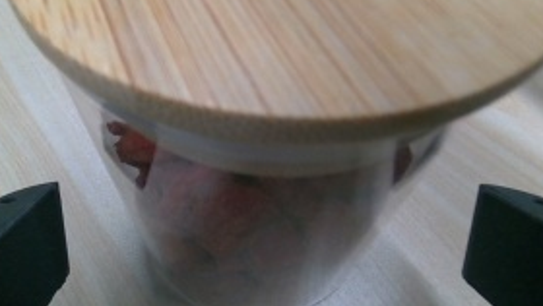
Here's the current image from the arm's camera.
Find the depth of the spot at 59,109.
6.0 in.
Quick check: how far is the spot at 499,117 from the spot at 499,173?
1.0 in.
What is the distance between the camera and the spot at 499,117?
6.5 in.
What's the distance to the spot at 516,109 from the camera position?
6.6 in.
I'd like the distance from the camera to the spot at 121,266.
4.9 in.
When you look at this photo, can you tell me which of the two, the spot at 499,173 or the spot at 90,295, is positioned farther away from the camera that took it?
The spot at 499,173.
